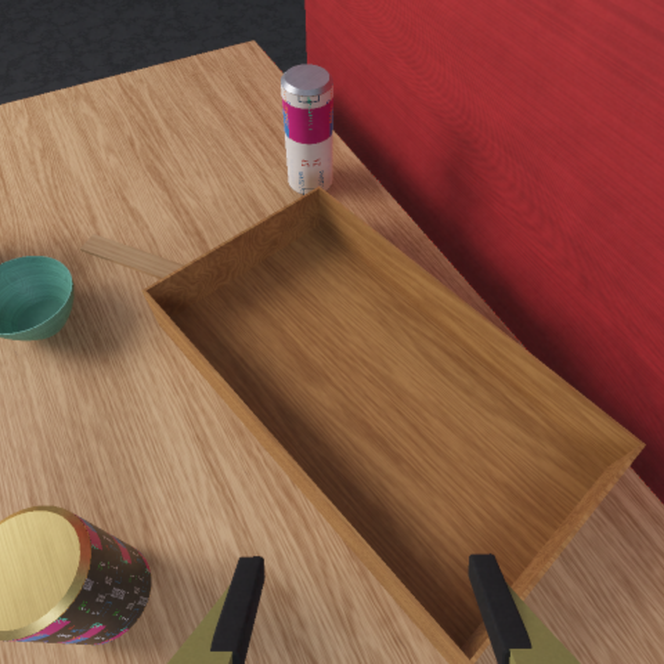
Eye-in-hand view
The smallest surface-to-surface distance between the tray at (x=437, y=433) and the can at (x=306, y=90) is 0.044m.
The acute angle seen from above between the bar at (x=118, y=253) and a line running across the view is 22°.
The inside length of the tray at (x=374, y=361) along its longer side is 0.375m.
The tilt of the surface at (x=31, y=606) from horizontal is 0°.
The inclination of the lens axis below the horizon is 57°.
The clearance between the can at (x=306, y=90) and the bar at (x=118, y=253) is 0.158m.
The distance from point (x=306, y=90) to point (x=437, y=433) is 0.349m.
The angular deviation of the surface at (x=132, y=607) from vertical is 0°.
